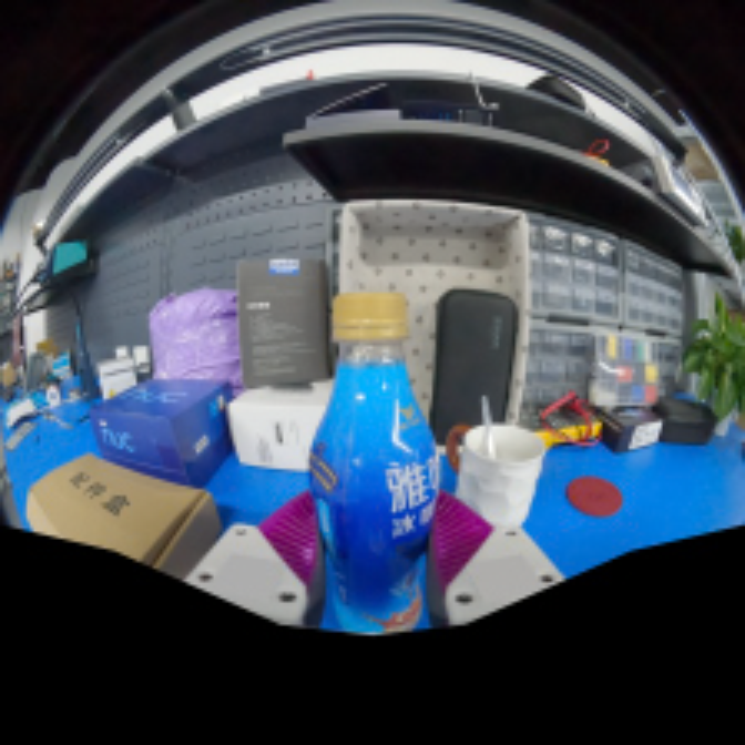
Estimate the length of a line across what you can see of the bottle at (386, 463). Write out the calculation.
True span ≈ 4.6 cm
Endpoints: (310, 463), (437, 463)
Span in the image = 437 − 310 = 127 px
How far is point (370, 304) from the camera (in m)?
0.096
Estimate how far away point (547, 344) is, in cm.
44.5
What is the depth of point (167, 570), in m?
0.134
